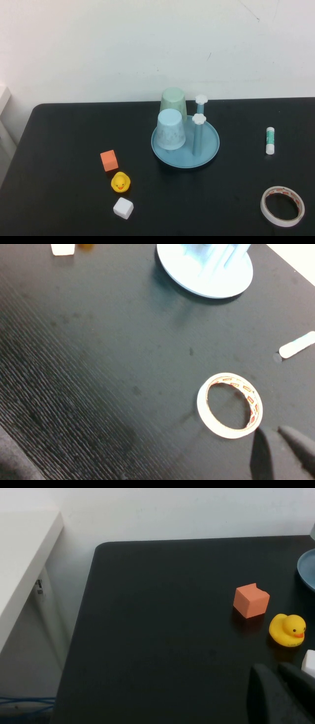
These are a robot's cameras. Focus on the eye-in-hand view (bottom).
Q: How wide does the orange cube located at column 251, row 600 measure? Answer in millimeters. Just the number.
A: 61
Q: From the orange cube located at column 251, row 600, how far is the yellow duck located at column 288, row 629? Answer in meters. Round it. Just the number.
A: 0.07
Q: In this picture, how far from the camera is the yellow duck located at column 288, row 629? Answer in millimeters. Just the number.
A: 433
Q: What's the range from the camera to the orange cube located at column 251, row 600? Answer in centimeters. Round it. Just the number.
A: 47
